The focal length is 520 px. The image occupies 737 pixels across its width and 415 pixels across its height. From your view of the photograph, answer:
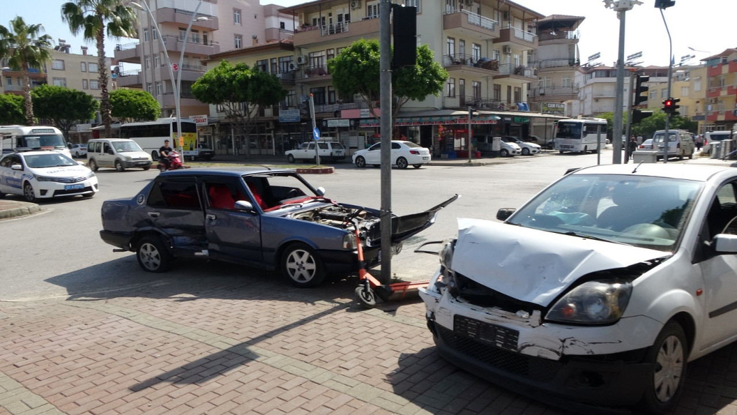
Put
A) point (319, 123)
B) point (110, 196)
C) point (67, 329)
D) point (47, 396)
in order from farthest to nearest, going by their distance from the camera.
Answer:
1. point (319, 123)
2. point (110, 196)
3. point (67, 329)
4. point (47, 396)

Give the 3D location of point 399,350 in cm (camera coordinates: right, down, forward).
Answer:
(26, 123, 448)

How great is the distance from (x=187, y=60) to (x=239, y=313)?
55.3 meters

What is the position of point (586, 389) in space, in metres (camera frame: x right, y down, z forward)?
(1.32, 1.10, 3.16)

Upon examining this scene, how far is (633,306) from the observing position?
310 centimetres

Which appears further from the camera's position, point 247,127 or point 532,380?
point 247,127

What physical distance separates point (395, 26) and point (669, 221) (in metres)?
3.38

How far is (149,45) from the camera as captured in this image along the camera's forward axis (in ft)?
180

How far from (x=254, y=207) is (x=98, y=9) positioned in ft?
118

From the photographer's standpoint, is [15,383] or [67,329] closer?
[15,383]

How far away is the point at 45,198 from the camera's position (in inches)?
639

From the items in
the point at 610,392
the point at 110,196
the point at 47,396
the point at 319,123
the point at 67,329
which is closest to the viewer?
the point at 610,392

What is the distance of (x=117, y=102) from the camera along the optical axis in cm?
5075

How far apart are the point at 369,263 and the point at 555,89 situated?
57.6 metres

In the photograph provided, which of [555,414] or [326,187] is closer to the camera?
[555,414]

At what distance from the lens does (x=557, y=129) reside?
43812 millimetres

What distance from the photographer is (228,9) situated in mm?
59781

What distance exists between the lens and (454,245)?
13.8 feet

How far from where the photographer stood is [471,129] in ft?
137

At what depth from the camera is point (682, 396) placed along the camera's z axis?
11.9 ft

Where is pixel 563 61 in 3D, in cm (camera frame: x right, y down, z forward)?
(2201, -1637, 5878)

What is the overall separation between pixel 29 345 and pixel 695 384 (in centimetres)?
564

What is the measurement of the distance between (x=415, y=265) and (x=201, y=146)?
50383 millimetres
